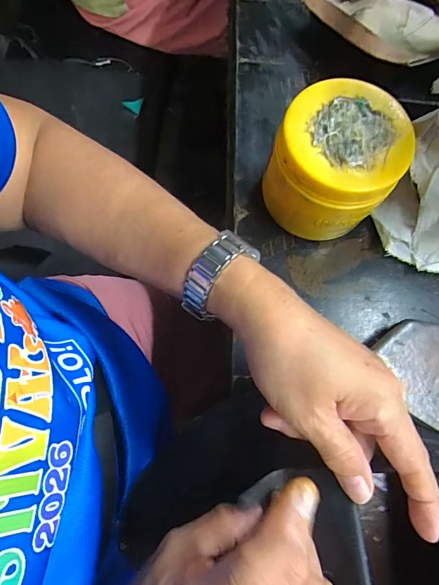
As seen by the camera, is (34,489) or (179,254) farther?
(179,254)

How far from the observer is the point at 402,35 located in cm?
34.2

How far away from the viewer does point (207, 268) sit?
0.685ft

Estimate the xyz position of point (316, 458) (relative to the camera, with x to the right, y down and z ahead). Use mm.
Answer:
(57, 98, 221)

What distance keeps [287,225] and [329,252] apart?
1.88 inches

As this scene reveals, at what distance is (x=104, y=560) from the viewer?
272mm

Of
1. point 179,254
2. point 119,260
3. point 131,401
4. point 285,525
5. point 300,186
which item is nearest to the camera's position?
point 285,525

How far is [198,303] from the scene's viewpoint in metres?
0.222

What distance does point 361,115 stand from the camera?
258 mm

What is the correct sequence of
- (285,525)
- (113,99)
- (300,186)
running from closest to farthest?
(285,525)
(300,186)
(113,99)

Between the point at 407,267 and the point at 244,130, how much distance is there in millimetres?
195

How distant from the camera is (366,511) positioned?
0.268m

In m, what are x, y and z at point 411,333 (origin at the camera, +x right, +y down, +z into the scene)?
(0.153, 0.033, 0.298)

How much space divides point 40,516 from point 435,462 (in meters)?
0.208

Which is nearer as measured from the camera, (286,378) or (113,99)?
(286,378)

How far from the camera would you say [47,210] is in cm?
24.3

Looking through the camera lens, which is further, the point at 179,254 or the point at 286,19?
the point at 286,19

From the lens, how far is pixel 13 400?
6.87 inches

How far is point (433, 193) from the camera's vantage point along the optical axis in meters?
0.278

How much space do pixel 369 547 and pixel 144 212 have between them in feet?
0.896

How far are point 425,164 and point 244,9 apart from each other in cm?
26.8

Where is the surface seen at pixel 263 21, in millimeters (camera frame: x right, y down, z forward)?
(46, -281, 388)

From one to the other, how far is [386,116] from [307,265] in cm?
12.6
